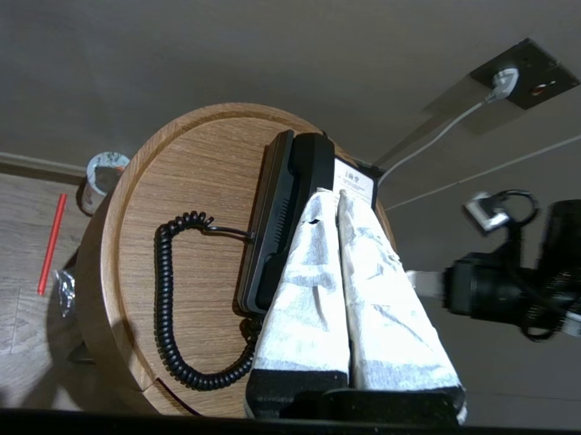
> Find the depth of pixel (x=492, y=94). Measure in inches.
23.6 in
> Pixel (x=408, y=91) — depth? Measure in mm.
647 mm
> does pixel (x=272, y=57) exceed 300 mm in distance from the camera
Yes
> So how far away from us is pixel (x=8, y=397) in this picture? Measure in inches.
30.5 in
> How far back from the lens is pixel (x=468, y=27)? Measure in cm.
51.2 cm
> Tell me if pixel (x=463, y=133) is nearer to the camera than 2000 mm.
Yes
